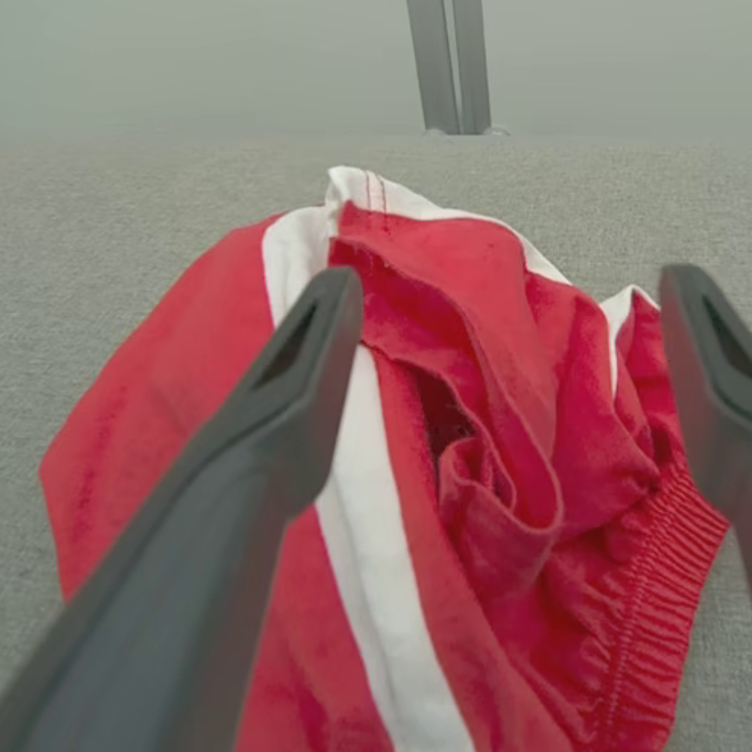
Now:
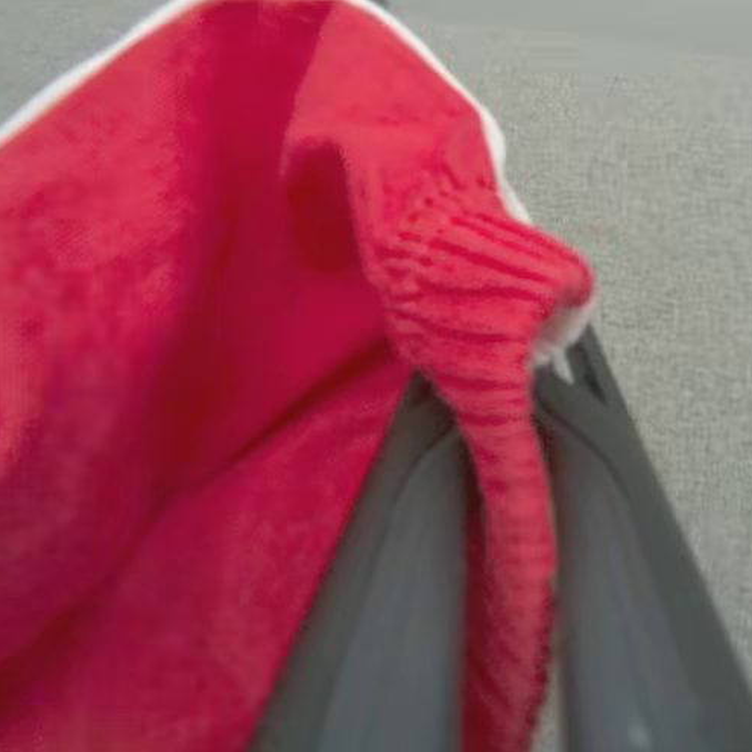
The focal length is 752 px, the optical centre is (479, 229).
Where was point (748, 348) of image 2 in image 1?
out of view
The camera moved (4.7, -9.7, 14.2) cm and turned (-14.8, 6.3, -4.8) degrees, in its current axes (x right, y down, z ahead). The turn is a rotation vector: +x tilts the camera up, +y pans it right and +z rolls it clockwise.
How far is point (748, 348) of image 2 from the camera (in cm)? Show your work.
Match in image 1: out of view, so can't triangulate
Depth ≈ 20.3 cm
